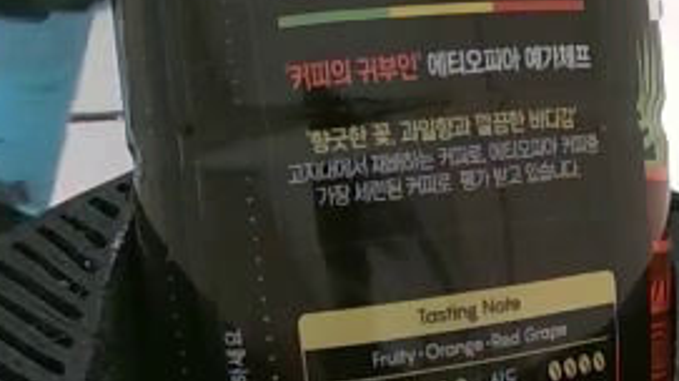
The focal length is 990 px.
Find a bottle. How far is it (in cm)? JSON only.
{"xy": [412, 119], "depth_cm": 9.0}
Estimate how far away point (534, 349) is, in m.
0.10
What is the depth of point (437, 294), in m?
0.09
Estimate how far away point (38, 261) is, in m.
0.10
